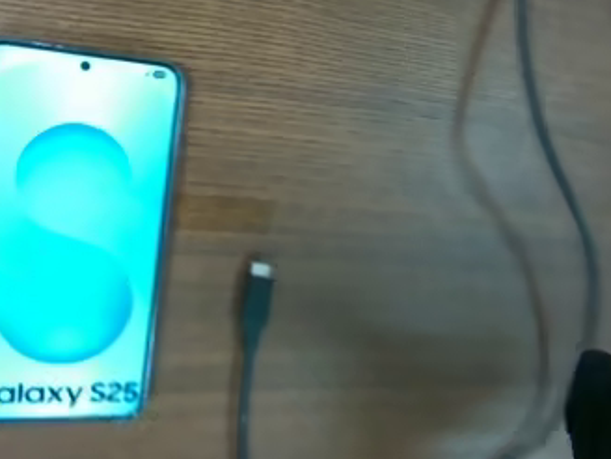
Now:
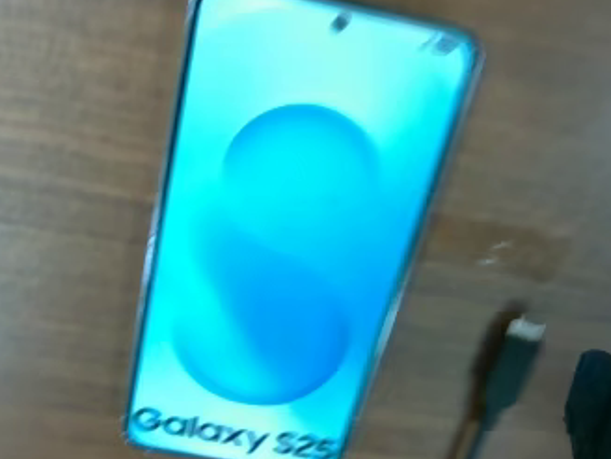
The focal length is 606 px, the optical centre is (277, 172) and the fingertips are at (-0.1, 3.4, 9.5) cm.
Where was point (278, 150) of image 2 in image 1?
[55, 159]
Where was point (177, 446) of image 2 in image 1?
[12, 414]
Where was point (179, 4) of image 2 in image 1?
out of view
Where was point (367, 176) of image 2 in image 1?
[123, 170]
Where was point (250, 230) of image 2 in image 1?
[44, 222]
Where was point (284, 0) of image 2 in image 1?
[44, 53]
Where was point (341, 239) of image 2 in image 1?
[112, 220]
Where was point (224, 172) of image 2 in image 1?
[17, 180]
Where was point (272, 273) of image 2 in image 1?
[65, 254]
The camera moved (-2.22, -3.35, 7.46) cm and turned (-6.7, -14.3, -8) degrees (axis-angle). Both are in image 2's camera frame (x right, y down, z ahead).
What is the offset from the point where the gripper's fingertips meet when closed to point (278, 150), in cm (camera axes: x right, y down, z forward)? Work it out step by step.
Match in image 1: (55, 159)
Lens distortion: small
With the camera's turn undone = (55, 159) rotated by (6.7, 14.3, 8) degrees = (222, 71)
Parallax in y = 71 - 150 = -79 px
Pixels from centre = 71 - 172 = -101 px
Depth = (focal length × move down - pixels from centre × move ahead) / parallax = (606 × (-3.35) - (-101) × 7.46) / (-79) = (-2030.1 - (-753.46)) / (-79) = -1276.64 / (-79) = 16.2 cm
Right of the camera = (x - centre x) × depth / focal length = (278 - 277) × 16.2 / 606 = 0.0 cm
Down from the camera = (y - centre y) × depth / focal length = (150 - 172) × 16.2 / 606 = -0.6 cm
Offset = (right, down, depth) - fingertips = (0.0, -0.6, 16.2) - (-0.1, 3.4, 9.5) = (0.1, -4.0, 6.7) cm
Would the fingertips close on that exact spot? no
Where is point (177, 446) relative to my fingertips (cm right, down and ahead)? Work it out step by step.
Match in image 1: (12, 414)
Lens distortion: small
With the camera's turn undone = (12, 414) rotated by (6.7, 14.3, 8) degrees = (161, 296)
Parallax in y = 296 - 446 = -150 px
Pixels from centre = 296 - 172 = 124 px
Depth = (focal length × move down - pixels from centre × move ahead) / parallax = (606 × (-3.35) - 124 × 7.46) / (-150) = (-2030.1 - 925.04) / (-150) = -2955.14 / (-150) = 19.7 cm
Right of the camera = (x - centre x) × depth / focal length = (177 - 277) × 19.7 / 606 = -3.3 cm
Down from the camera = (y - centre y) × depth / focal length = (446 - 172) × 19.7 / 606 = 8.9 cm
Offset = (right, down, depth) - fingertips = (-3.3, 8.9, 19.7) - (-0.1, 3.4, 9.5) = (-3.2, 5.5, 10.2) cm
Would the fingertips close on that exact spot? no
